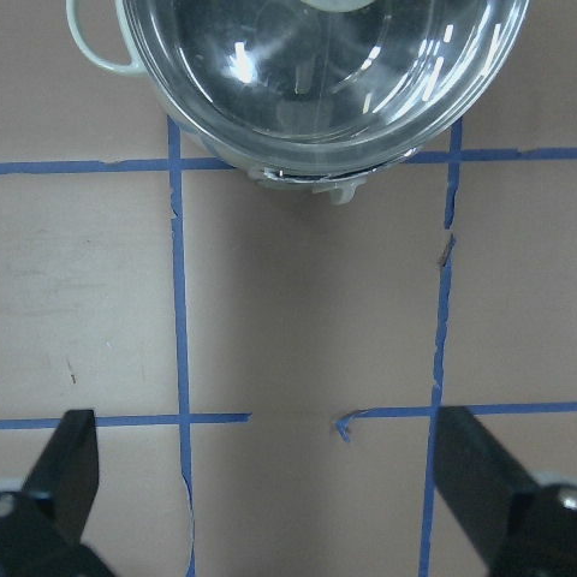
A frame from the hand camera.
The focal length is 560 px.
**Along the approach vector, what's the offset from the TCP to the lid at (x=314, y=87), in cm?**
29.7 cm

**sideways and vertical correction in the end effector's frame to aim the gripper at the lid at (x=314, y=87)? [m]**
Right by 0.050 m, up by 0.131 m

